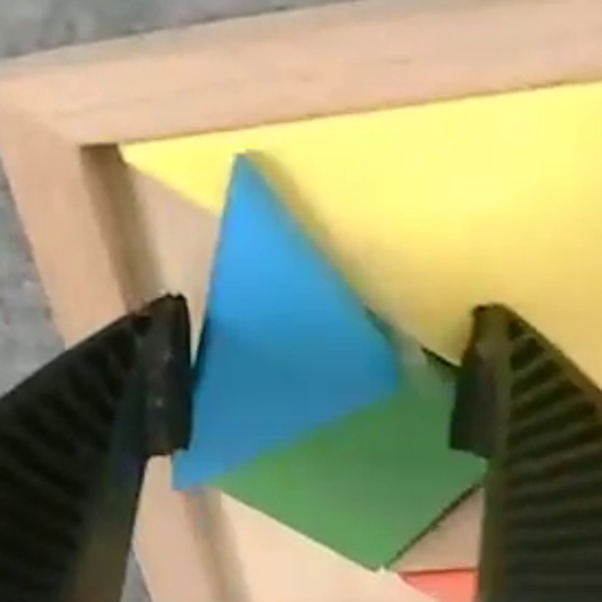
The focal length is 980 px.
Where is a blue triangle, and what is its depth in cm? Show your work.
Position in the image: (268, 331)
Opposite edges: (203, 321), (397, 358)
Size in pixels = √((397 - 203)² + (358 - 321)²) = 197 px
Real size ≈ 2.4 cm
Depth = focal length · real size / size in pixels = 980 · 2.4 / 197 = 11.9 cm
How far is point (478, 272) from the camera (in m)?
0.122
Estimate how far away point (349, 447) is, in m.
0.135
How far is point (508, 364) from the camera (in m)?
0.111
